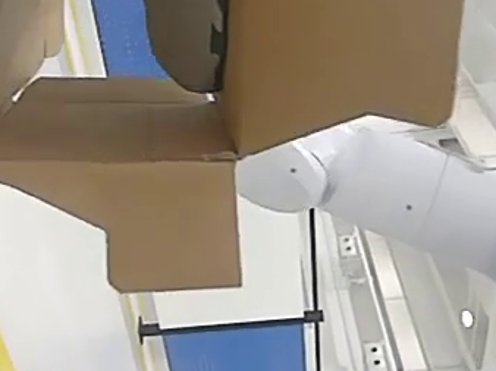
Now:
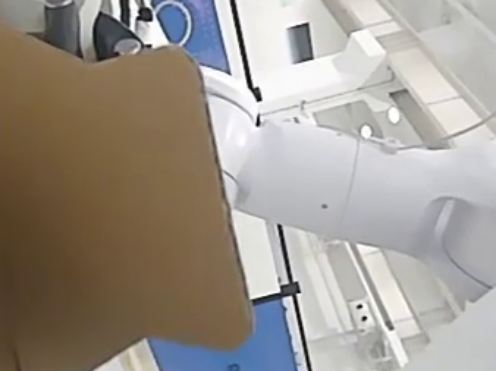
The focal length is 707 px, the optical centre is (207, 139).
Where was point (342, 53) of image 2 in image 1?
hidden
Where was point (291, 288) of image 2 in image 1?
[314, 315]
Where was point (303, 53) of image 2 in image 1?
hidden
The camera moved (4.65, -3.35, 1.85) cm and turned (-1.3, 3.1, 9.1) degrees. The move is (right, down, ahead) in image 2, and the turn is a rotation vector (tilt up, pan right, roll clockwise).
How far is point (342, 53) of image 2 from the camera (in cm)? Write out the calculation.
Match in image 1: hidden, so can't triangulate
Estimated depth ≈ 669.8 cm
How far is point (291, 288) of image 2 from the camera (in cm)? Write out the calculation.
Match in image 1: (314, 315)
Lens distortion: small
Without the rotation = (314, 315) rotated by (1.3, -3.1, -9.1) degrees = (300, 281)
Disparity in x = 300 − 291 = 9 px, too small to triangulate
Estimated depth ≈ 368.9 cm
